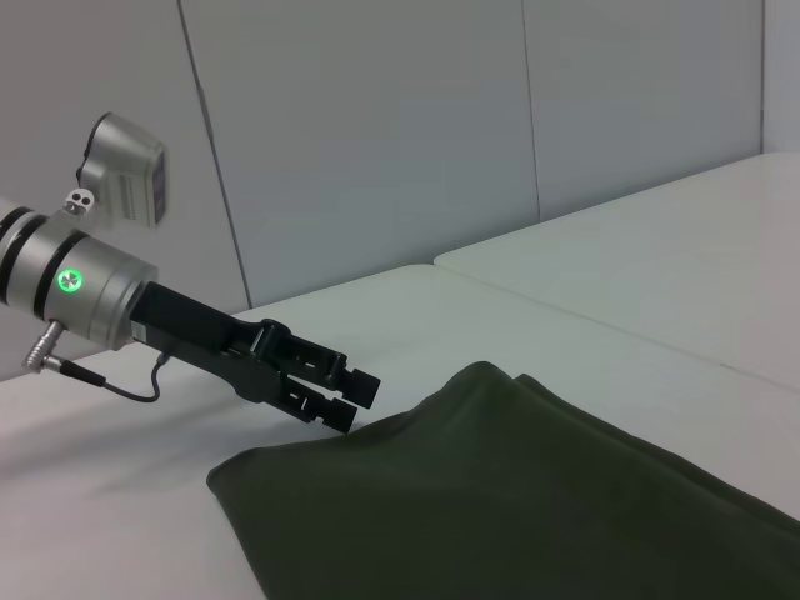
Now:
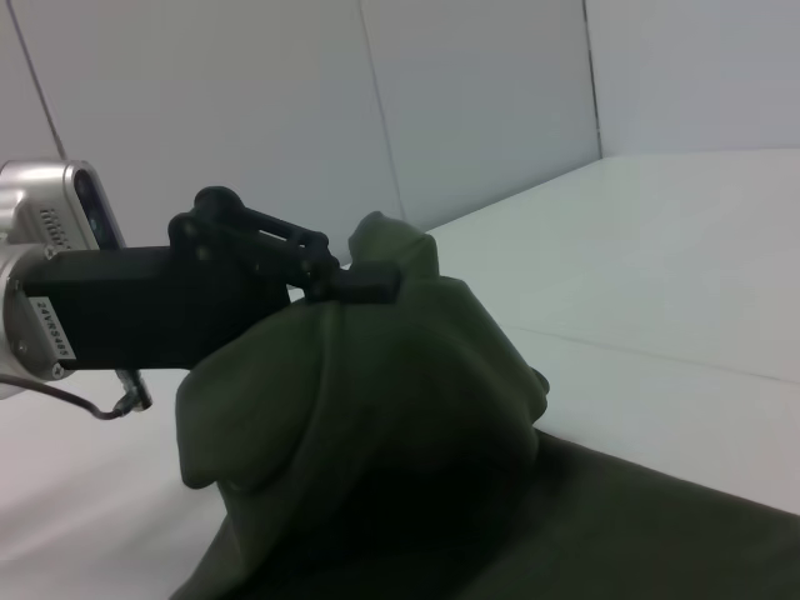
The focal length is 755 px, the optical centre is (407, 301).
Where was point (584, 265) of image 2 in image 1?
[740, 278]
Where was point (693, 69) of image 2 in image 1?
out of view
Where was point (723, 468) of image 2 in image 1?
out of view
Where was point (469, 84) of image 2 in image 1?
[627, 61]
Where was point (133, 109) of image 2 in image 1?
[277, 65]
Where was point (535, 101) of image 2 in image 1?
[697, 85]
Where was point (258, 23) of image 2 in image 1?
out of view
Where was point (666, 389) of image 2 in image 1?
out of view
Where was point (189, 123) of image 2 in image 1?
[331, 83]
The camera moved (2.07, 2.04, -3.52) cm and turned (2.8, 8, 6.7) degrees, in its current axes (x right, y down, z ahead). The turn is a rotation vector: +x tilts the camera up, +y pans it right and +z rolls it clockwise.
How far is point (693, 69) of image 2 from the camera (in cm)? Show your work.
Match in image 1: out of view, so can't triangulate
Estimated depth ≈ 104.9 cm
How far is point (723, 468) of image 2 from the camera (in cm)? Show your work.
Match in image 1: out of view, so can't triangulate
Estimated depth ≈ 37.3 cm
